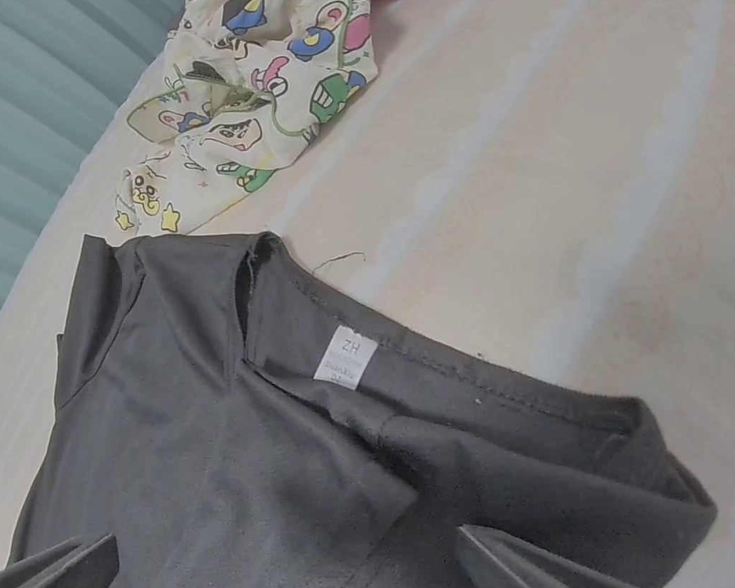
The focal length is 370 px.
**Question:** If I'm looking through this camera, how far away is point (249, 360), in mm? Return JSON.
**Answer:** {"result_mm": 164}

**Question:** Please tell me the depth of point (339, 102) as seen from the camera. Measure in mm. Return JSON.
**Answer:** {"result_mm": 224}

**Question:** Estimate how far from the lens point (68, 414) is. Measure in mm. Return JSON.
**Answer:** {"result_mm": 231}

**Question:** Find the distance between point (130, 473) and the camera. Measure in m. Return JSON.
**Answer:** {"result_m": 0.168}

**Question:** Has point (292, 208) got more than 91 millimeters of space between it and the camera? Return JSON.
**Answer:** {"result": true}

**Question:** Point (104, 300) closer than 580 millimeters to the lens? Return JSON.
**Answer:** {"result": true}

